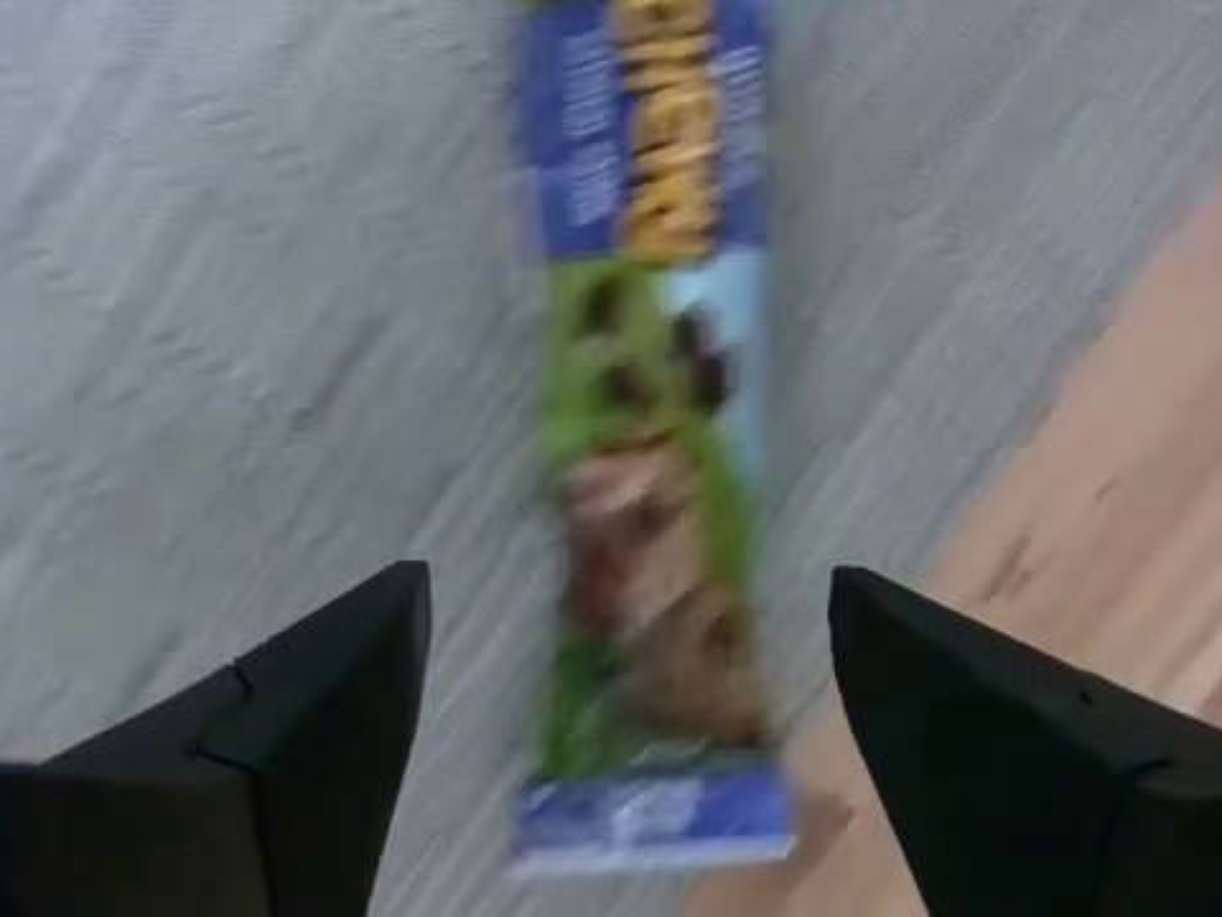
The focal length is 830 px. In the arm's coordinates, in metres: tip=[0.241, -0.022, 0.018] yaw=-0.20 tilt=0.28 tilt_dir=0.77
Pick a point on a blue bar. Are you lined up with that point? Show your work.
Blue bar: pixel (653, 434)
Where the gripper would land: (642, 606)
Gap right in the image: about 0.000 m
Gap up in the image: about 0.024 m
Image right, in the arm's axes = (cos(yaw), sin(yaw)) = (cos(-0.20), sin(-0.20)) = (0.980, -0.199)
Image up, in the arm's axes = (-sin(yaw), cos(yaw)) = (0.199, 0.980)
Move = gap right * image right + gap up * image up = 0.000 * (0.980, -0.199) + 0.024 * (0.199, 0.980) = (0.005, 0.024) m
Goal = tip + move = (0.241, -0.022) + (0.005, 0.024) = (0.246, 0.002) m
Length of the move = sqrt(0.005^2 + 0.024^2) = 0.025 m
Lined up (within 0.02 m)? 0.025 >= 0.02, so no
